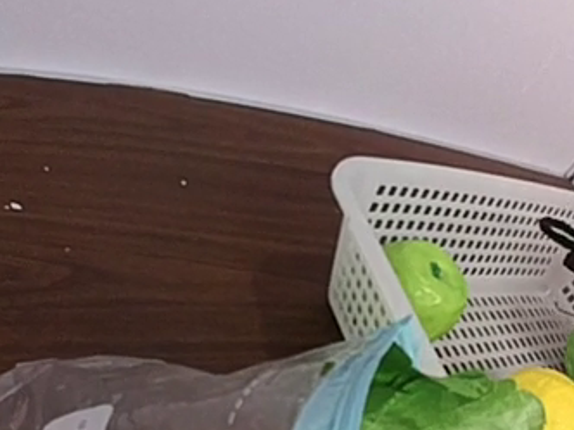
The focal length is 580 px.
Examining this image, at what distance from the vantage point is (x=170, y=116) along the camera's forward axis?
0.530 m

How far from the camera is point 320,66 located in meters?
0.622

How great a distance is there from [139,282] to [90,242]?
1.83 inches

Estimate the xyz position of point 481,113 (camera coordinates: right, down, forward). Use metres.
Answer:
(0.252, -0.139, 0.730)

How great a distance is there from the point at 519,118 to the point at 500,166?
0.075 metres

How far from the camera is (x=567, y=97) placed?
0.747 metres

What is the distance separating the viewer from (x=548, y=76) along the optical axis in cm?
71.2

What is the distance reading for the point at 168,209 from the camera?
440 mm

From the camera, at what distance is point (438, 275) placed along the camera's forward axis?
0.381m

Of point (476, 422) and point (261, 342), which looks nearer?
point (476, 422)

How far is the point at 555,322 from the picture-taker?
519 mm

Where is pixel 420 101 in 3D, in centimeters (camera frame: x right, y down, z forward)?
(16.1, -14.2, 69.3)

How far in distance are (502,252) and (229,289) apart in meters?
0.257

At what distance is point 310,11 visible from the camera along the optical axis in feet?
1.875

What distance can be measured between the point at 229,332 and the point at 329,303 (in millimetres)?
89

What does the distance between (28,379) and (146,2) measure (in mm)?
366

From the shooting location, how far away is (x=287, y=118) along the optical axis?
0.604 metres

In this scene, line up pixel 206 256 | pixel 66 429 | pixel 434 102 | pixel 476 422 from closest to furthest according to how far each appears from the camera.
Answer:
pixel 476 422
pixel 66 429
pixel 206 256
pixel 434 102

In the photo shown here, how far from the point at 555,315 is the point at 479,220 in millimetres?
154

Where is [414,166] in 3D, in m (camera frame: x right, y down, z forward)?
(0.089, -0.035, 0.405)

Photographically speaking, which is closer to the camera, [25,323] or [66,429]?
[66,429]

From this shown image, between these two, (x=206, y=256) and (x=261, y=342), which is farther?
(x=206, y=256)

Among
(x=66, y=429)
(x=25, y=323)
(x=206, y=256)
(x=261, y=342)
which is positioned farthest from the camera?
(x=206, y=256)
